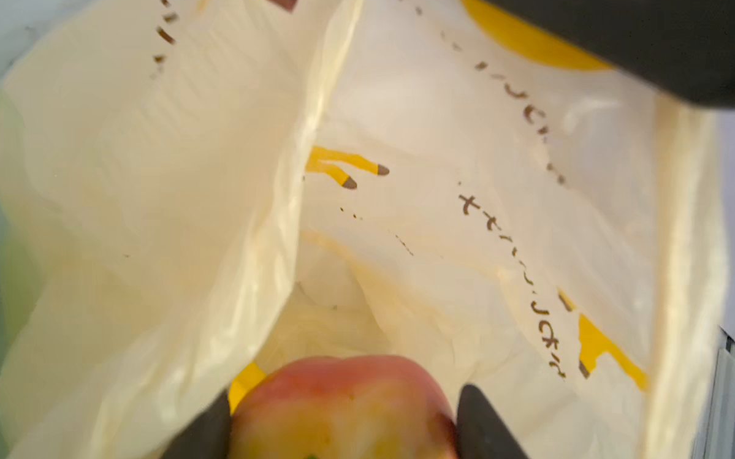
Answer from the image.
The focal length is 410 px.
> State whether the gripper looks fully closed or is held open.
held open, around a fruit
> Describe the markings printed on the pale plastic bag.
yellow shapes and small brown marks
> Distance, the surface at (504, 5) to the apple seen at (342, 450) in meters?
Around 0.082m
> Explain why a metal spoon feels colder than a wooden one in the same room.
Metal conducts heat away from your hand faster than wood does.
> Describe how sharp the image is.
somewhat soft and hazy
